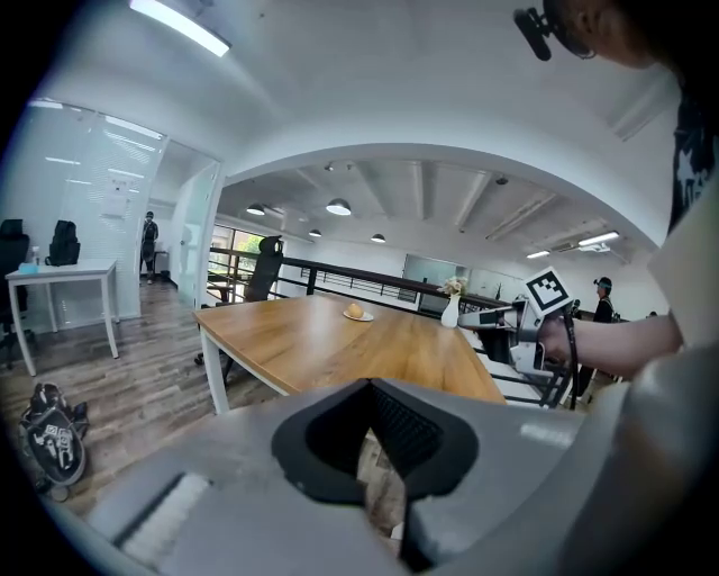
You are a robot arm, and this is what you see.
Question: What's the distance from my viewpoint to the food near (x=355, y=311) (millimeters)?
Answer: 790 mm

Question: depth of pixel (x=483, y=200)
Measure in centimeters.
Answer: 360.6 cm

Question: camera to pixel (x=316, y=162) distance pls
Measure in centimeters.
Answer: 168.4 cm

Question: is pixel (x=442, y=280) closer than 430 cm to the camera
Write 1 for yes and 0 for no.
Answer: 0

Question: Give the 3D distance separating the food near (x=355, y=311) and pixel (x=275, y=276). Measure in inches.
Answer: 32.8 in

